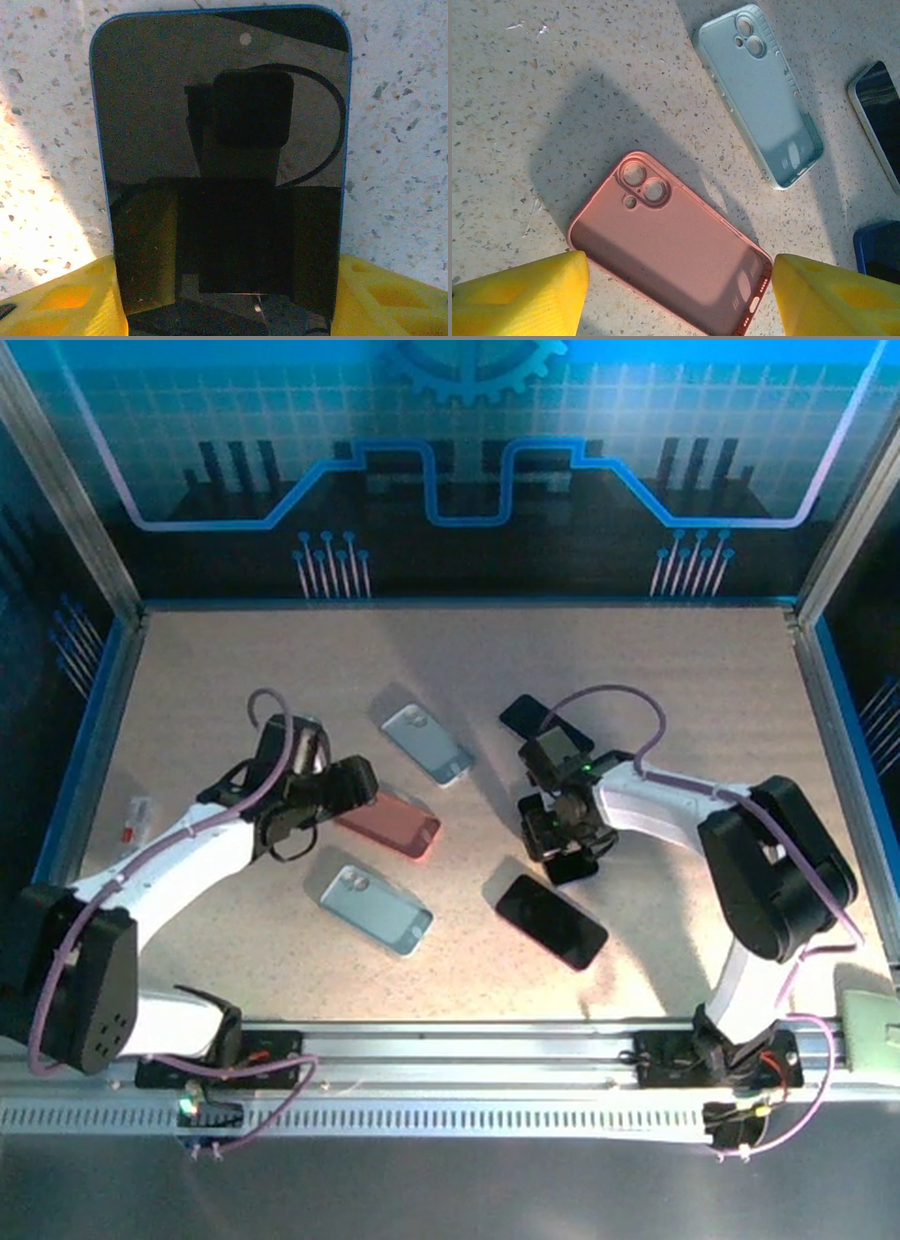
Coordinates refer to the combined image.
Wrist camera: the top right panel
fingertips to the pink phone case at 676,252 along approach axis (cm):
7.4
